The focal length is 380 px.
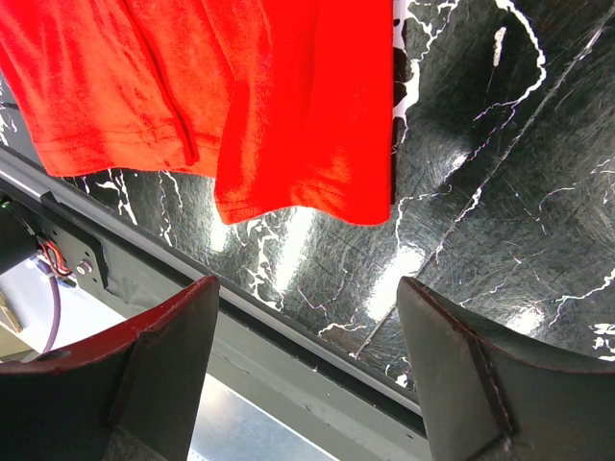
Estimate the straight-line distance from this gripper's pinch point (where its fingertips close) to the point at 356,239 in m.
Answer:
0.054

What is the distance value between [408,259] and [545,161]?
0.075 meters

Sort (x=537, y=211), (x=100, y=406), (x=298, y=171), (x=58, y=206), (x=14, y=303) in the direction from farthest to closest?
(x=14, y=303), (x=58, y=206), (x=298, y=171), (x=537, y=211), (x=100, y=406)

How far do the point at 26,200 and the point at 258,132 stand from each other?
1.006 feet

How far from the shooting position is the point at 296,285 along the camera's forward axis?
0.787ft

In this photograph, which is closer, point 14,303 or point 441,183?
point 441,183

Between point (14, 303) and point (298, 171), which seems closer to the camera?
point (298, 171)

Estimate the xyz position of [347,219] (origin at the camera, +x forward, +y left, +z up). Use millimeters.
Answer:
(172, -16, 7)

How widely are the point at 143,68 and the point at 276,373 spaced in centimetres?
24.6

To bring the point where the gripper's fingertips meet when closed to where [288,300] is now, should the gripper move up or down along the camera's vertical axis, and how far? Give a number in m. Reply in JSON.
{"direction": "down", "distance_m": 0.025}

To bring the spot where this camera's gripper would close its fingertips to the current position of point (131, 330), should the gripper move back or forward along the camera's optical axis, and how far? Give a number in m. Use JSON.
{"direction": "back", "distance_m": 0.060}

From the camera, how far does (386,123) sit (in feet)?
0.475

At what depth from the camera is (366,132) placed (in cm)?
15.0

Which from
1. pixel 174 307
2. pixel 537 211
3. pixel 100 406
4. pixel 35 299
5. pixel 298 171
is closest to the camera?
pixel 100 406

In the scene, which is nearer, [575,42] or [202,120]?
[575,42]

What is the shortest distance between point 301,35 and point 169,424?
135 millimetres

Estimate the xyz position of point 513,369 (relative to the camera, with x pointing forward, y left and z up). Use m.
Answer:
(0.064, -0.035, -0.023)

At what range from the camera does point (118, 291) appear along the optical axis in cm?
36.8

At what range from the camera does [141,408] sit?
0.082m

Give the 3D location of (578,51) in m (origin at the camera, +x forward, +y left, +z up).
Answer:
(0.111, -0.080, 0.055)

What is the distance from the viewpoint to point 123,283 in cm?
35.6

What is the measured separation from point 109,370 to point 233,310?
0.777 ft

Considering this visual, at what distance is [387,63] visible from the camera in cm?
13.4

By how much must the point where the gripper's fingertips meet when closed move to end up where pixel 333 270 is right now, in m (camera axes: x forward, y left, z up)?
(0.066, -0.015, -0.001)

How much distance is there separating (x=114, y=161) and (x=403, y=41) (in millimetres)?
192

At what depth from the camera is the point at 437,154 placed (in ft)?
0.487

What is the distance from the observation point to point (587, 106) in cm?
11.7
